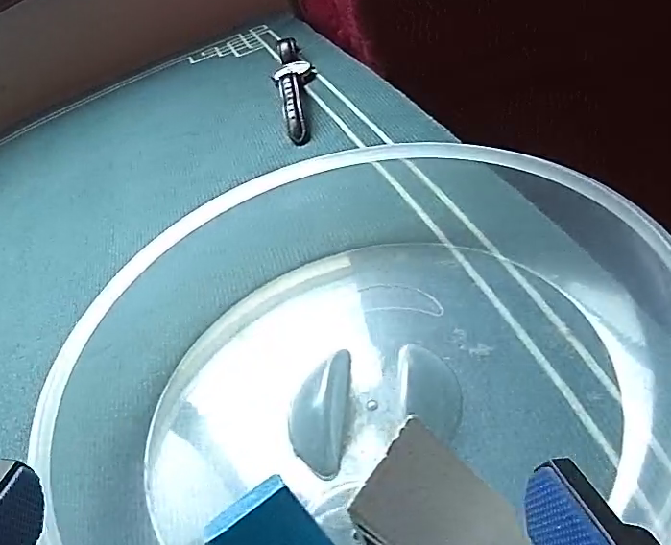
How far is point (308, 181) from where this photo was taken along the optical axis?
0.258 m

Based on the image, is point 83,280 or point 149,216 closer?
point 83,280

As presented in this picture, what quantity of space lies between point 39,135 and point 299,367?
1.404ft

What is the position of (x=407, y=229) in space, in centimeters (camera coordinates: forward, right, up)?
(26.5, 3.3, 1.9)

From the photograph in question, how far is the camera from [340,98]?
38.5 centimetres

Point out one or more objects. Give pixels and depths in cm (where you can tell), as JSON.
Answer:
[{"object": "clear plastic bowl", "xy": [650, 231]}, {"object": "wristwatch", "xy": [292, 88], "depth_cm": 38.0}, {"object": "blue cube", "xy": [274, 540], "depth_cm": 15.2}]

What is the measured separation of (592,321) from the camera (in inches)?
7.89

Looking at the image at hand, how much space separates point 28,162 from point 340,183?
338 mm

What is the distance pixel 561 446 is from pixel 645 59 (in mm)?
467

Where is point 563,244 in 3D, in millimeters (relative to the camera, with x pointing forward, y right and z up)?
(230, 94, 12)

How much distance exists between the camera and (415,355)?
0.207m

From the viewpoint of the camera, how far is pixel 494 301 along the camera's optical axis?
22.1 centimetres

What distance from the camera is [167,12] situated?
1.916 ft

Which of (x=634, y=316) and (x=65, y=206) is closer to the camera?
(x=634, y=316)

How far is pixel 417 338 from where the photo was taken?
0.216 m

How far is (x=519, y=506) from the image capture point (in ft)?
0.520

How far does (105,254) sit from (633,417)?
0.273 m

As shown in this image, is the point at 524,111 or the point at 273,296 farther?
the point at 524,111
